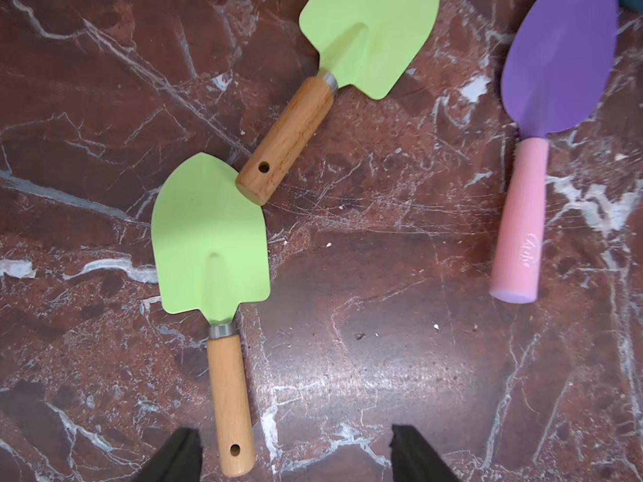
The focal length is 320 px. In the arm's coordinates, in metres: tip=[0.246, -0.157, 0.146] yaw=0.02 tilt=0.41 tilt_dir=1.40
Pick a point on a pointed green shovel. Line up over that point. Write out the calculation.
Pointed green shovel: pixel (207, 224)
Spot straight below the gripper: (278, 322)
Offset right in the image ~ -0.047 m
Offset up in the image ~ 0.065 m
Image right, in the arm's axes = (cos(yaw), sin(yaw)) = (cos(0.02), sin(0.02)) = (1.000, 0.020)
Image up, in the arm's axes = (-sin(yaw), cos(yaw)) = (-0.020, 1.000)
Move = offset right * image right + offset up * image up = -0.047 * (1.000, 0.020) + 0.065 * (-0.020, 1.000) = (-0.048, 0.064) m
New position = tip + move = (0.246, -0.157) + (-0.048, 0.064) = (0.198, -0.093) m
Distance to move = sqrt((-0.048)**2 + 0.064**2) = 0.080 m
Lined up already (within 0.02 m)? 0.080 >= 0.02, so no
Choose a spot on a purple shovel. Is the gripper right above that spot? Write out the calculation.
Purple shovel: pixel (560, 56)
Spot straight below the gripper: (278, 322)
Offset right in the image ~ 0.192 m
Offset up in the image ~ 0.170 m
Image right, in the arm's axes = (cos(yaw), sin(yaw)) = (cos(0.02), sin(0.02)) = (1.000, 0.020)
Image up, in the arm's axes = (-sin(yaw), cos(yaw)) = (-0.020, 1.000)
Move = offset right * image right + offset up * image up = 0.192 * (1.000, 0.020) + 0.170 * (-0.020, 1.000) = (0.189, 0.174) m
New position = tip + move = (0.246, -0.157) + (0.189, 0.174) = (0.435, 0.017) m
Distance to move = sqrt(0.189**2 + 0.174**2) = 0.257 m
Lined up (within 0.02 m)? 0.257 >= 0.02, so no
